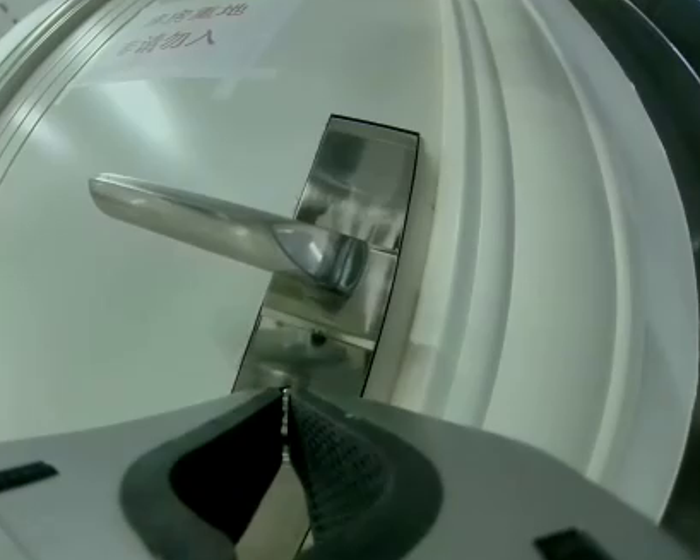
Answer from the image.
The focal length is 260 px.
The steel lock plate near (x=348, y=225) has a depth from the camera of 15.3 cm.
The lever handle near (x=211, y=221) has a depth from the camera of 8.8 cm.
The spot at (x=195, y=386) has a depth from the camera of 12.9 cm.
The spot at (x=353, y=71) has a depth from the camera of 20.0 cm.
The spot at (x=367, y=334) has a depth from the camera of 13.5 cm.
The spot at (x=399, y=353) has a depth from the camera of 14.4 cm.
